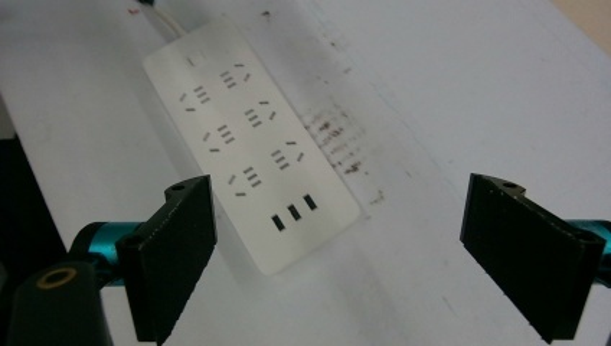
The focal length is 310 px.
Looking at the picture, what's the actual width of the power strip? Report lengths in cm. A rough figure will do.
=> 9cm
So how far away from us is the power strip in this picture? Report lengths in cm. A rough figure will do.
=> 25cm
